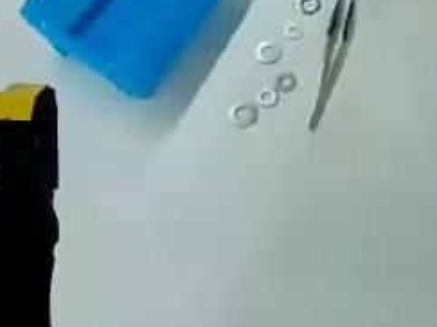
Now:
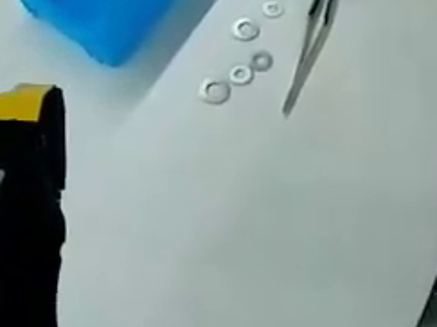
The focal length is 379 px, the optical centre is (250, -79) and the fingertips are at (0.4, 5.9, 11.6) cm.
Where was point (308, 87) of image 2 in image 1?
[332, 104]
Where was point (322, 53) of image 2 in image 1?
[343, 69]
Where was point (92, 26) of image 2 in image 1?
[119, 60]
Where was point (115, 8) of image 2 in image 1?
[141, 42]
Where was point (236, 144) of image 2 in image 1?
[265, 163]
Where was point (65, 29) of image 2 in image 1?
[94, 66]
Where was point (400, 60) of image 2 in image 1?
[419, 69]
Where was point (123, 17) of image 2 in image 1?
[148, 50]
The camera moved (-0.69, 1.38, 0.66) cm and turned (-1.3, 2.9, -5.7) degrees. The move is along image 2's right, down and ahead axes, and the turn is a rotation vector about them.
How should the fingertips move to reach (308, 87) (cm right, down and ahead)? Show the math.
Same point in image 1: (332, 104)
Lens distortion: too large to triangulate
Estimated depth ~ 23.1 cm
Right of the camera ~ 3.8 cm
Down from the camera ~ 11.0 cm
From the fingertips = (right, down, depth) - fingertips = (3.8, 11.0, 23.1) - (0.4, 5.9, 11.6) = (3.4, 5.1, 11.5) cm
Between the fingers? no
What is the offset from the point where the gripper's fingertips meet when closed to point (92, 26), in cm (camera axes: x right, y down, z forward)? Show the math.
Same point in image 1: (119, 60)
Lens distortion: too large to triangulate
Estimated depth ~ 20.5 cm
Right of the camera ~ -9.3 cm
Down from the camera ~ 6.2 cm
From the fingertips = (right, down, depth) - fingertips = (-9.3, 6.2, 20.5) - (0.4, 5.9, 11.6) = (-9.7, 0.3, 8.9) cm
Between the fingers? no
